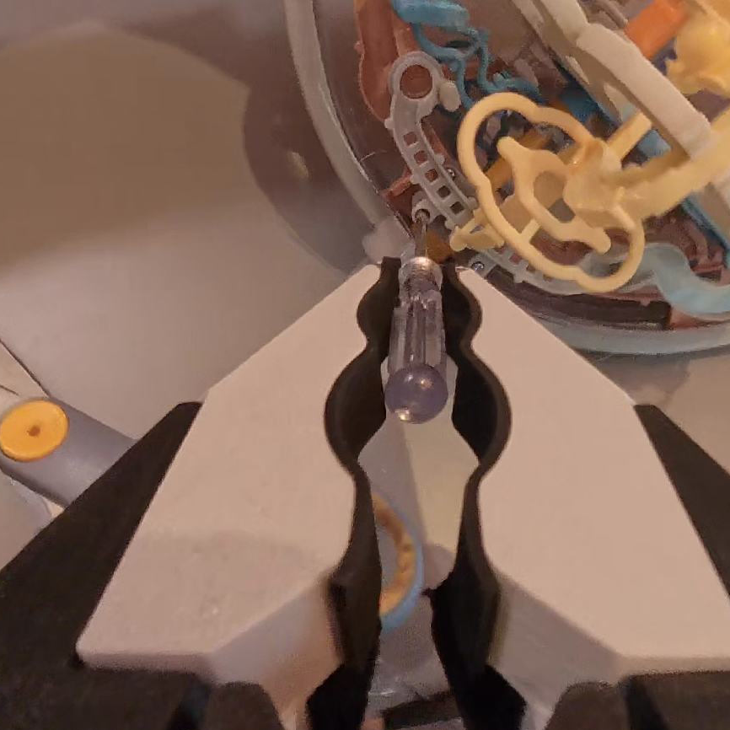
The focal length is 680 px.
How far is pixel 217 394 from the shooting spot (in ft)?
0.322

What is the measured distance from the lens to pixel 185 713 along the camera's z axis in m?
0.063

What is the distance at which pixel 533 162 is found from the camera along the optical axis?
14.1cm

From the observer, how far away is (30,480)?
0.183 meters

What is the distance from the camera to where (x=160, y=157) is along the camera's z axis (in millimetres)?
237

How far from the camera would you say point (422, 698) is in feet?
0.596

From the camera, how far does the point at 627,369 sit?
21.6 cm

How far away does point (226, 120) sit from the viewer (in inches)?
9.58
